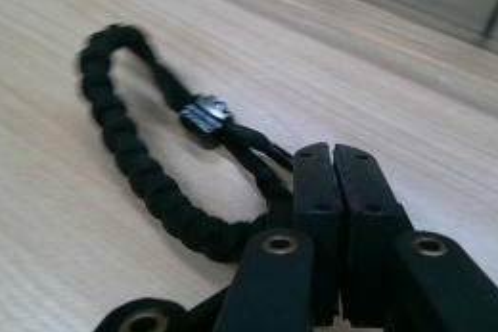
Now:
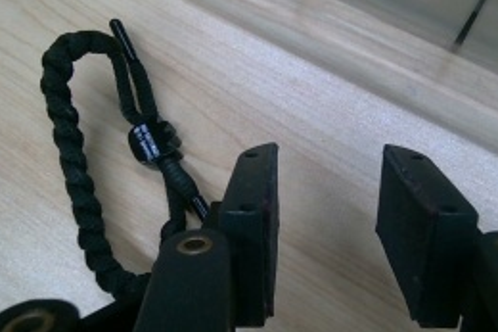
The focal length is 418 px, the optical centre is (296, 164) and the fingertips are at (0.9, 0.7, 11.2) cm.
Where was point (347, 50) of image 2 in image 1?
[379, 43]
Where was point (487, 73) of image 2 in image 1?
out of view
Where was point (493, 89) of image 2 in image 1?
out of view
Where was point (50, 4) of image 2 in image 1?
[97, 1]
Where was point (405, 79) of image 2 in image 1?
[436, 68]
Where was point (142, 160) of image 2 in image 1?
[199, 132]
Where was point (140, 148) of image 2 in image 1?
[193, 123]
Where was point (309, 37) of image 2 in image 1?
[342, 32]
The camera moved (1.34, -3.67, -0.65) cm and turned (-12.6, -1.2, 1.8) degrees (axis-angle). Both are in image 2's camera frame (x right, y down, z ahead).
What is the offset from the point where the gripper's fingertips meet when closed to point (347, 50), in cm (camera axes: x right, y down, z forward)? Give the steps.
In image 1: (379, 43)
Lens distortion: small
Without the rotation = (379, 43) rotated by (12.6, 1.2, -1.8) degrees = (391, -69)
Disparity in y = -69 - 50 = -119 px
Pixels from centre = -69 - 164 = -233 px
Depth = (focal length * move down - pixels from centre * move ahead) / disparity = (418 * (-3.67) - (-233) * (-0.65)) / (-119) = (-1534.06 - 151.45) / (-119) = -1685.51 / (-119) = 14.2 cm
Right of the camera = (x - centre x) * depth / focal length = (347 - 296) * 14.2 / 418 = 1.7 cm
Down from the camera = (y - centre y) * depth / focal length = (50 - 164) * 14.2 / 418 = -3.9 cm
Offset = (right, down, depth) - fingertips = (1.7, -3.9, 14.2) - (0.9, 0.7, 11.2) = (0.8, -4.6, 3.0) cm
Between the fingers? no
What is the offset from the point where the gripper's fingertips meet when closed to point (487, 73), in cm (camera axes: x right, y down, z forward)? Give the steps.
In image 1: out of view, so can't triangulate
Estimated depth ≈ 13.6 cm
Right of the camera = (x - centre x) * depth / focal length = (487 - 296) * 13.6 / 418 = 6.2 cm
Down from the camera = (y - centre y) * depth / focal length = (73 - 164) * 13.6 / 418 = -3.0 cm
Offset = (right, down, depth) - fingertips = (6.2, -3.0, 13.6) - (0.9, 0.7, 11.2) = (5.3, -3.7, 2.4) cm
Between the fingers? no
